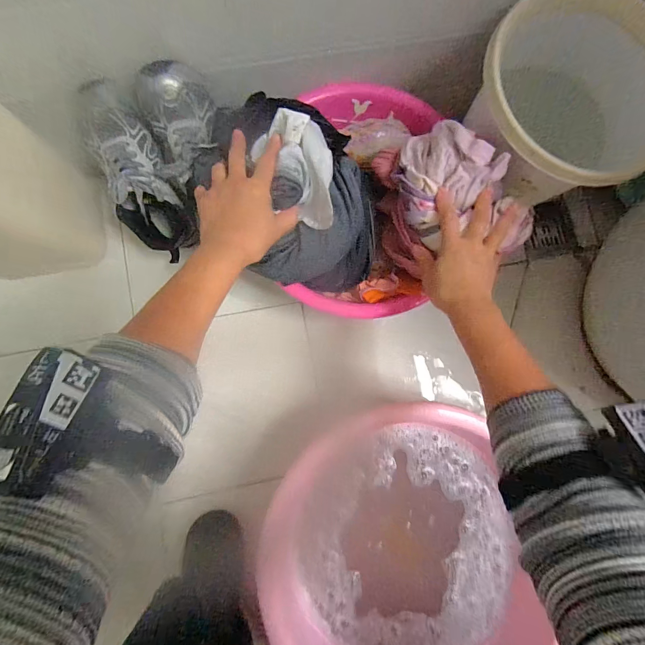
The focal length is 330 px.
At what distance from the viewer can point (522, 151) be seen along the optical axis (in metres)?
0.405

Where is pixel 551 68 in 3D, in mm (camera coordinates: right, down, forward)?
(348, -386, 506)

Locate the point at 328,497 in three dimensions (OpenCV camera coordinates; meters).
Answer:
(0.009, 0.265, 0.505)

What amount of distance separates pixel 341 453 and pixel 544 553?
0.306 metres

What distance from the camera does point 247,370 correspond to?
24.16 inches

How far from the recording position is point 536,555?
0.242m

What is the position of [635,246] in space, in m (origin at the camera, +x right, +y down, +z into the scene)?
(0.493, -0.120, 0.524)

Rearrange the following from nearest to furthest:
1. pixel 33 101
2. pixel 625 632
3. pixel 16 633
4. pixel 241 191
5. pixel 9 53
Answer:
pixel 16 633 < pixel 625 632 < pixel 241 191 < pixel 9 53 < pixel 33 101

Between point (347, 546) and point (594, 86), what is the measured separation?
0.771m

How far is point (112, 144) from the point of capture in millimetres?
454

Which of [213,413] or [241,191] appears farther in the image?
[213,413]

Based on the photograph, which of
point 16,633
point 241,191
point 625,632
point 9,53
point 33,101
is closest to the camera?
point 16,633

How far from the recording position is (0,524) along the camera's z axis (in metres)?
0.163

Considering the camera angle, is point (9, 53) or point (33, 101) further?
point (33, 101)

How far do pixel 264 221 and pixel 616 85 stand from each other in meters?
0.528

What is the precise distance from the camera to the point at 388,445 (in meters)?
0.527

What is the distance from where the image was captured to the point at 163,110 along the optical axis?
436mm

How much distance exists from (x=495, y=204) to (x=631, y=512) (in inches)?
14.44

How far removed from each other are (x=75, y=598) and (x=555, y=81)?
0.777 m

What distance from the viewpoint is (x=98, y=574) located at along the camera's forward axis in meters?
0.176

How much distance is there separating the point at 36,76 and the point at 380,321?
23.41 inches

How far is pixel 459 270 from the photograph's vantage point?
391 mm

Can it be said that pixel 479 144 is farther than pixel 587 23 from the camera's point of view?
No
